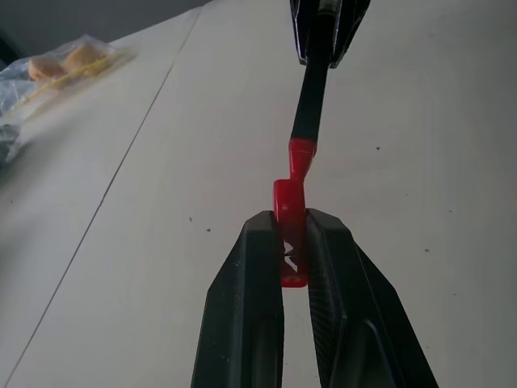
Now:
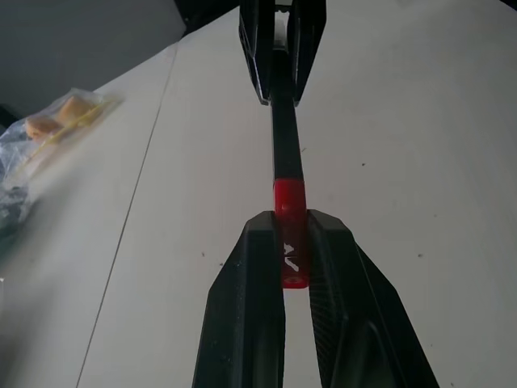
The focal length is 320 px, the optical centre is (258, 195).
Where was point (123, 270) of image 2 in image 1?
[103, 224]
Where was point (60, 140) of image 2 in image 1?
[63, 86]
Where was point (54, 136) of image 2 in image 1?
[56, 80]
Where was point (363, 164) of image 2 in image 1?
[377, 148]
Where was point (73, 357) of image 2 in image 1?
[34, 306]
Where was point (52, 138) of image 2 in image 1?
[53, 82]
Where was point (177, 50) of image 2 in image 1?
[199, 14]
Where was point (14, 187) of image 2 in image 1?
[6, 125]
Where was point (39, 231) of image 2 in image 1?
[25, 174]
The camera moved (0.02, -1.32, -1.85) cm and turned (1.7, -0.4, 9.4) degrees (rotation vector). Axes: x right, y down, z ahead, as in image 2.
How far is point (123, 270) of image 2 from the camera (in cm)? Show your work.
Same point in image 1: (103, 224)
Lens distortion: small
With the camera's turn undone = (103, 224) rotated by (-1.7, 0.4, -9.4) degrees = (113, 258)
Disparity in y = 258 - 270 = -12 px
Pixels from centre = 258 - 195 = 63 px
Depth = (focal length · move down - pixels from centre · move ahead) / disparity = (320 · (-1.32) - 63 · (-1.85)) / (-12) = (-422.4 - (-116.55)) / (-12) = -305.85 / (-12) = 25.5 cm
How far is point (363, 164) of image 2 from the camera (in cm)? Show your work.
Same point in image 1: (377, 148)
Lens distortion: small
With the camera's turn undone = (377, 148) rotated by (-1.7, 0.4, -9.4) degrees = (370, 139)
Disparity in y = 139 - 164 = -25 px
Pixels from centre = 139 - 195 = -56 px
Depth = (focal length · move down - pixels from centre · move ahead) / disparity = (320 · (-1.32) - (-56) · (-1.85)) / (-25) = (-422.4 - 103.6) / (-25) = -526 / (-25) = 21.0 cm
